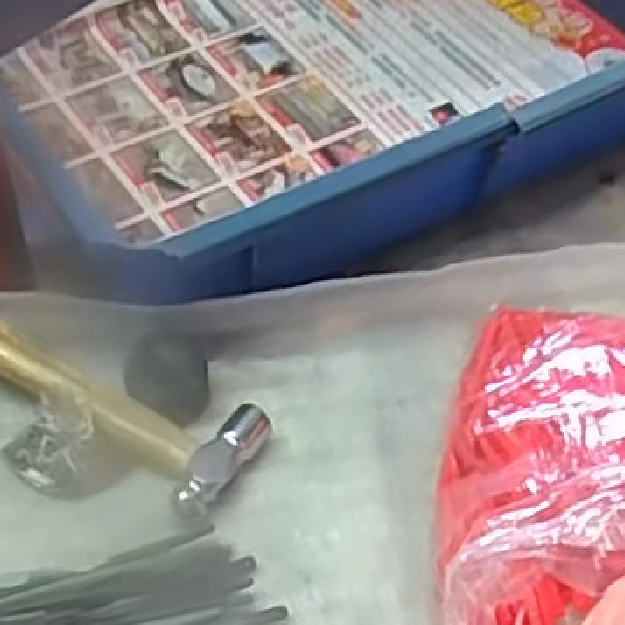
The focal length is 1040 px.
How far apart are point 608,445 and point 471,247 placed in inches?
8.85

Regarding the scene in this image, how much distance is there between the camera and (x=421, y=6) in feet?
2.379

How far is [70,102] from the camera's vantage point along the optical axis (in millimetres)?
636

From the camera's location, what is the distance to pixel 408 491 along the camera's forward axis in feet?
1.556

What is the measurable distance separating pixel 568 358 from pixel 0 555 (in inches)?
10.09

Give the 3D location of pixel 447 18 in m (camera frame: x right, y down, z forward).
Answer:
(0.089, -0.192, 0.718)

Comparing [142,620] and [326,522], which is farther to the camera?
[326,522]

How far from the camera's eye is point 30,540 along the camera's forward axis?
1.439 ft

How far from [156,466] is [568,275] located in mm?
235

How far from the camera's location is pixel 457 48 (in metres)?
0.697

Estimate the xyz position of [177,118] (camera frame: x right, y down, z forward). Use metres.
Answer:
(-0.079, -0.113, 0.633)

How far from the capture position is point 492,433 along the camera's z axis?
0.444 meters

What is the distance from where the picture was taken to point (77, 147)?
60.9 centimetres

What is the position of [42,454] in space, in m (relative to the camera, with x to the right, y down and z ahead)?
(-0.119, 0.063, 0.455)

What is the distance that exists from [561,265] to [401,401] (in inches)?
4.44

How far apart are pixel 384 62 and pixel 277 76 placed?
0.069 m

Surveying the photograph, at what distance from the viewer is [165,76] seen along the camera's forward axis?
66.2 centimetres

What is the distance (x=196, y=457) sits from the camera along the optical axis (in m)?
0.455

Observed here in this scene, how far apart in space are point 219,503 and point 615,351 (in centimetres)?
18.0
